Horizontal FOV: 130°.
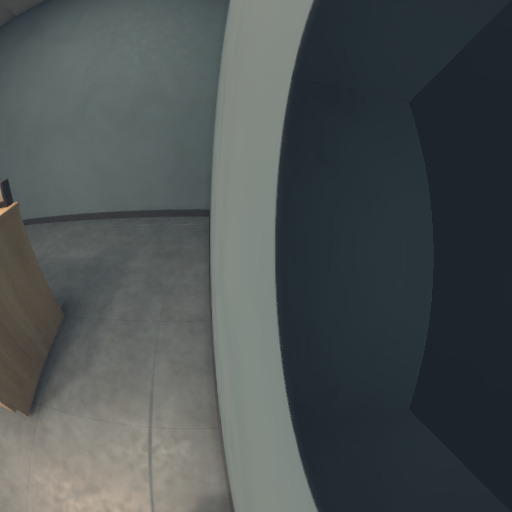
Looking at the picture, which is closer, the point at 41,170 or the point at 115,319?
the point at 115,319

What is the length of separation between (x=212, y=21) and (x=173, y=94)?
82.0 cm

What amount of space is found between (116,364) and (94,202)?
74.37 inches

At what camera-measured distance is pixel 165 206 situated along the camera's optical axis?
218.6cm

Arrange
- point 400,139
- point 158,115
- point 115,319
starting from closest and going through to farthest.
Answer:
point 400,139 < point 115,319 < point 158,115

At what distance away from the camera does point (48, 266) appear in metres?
1.331

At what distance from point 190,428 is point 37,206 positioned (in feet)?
9.510

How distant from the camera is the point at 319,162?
0.208 meters

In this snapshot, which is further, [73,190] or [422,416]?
[73,190]

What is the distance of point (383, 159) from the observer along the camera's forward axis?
121 mm

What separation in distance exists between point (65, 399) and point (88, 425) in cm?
18.7

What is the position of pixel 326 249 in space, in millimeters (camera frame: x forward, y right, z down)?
(203, 66, -6)

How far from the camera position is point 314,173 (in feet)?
0.724

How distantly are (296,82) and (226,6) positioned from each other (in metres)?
2.223

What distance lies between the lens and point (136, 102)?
5.033 feet

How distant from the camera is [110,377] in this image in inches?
31.77

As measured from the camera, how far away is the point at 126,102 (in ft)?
4.942

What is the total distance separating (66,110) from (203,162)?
1624 mm

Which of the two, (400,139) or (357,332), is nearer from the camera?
(400,139)

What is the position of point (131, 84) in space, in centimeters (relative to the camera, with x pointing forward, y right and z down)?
(141.8, -113.4, -156.2)

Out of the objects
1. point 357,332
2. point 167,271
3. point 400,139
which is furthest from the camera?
point 167,271

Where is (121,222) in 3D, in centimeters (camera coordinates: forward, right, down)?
(205.4, -140.1, -34.9)

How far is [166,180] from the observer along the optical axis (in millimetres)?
2036
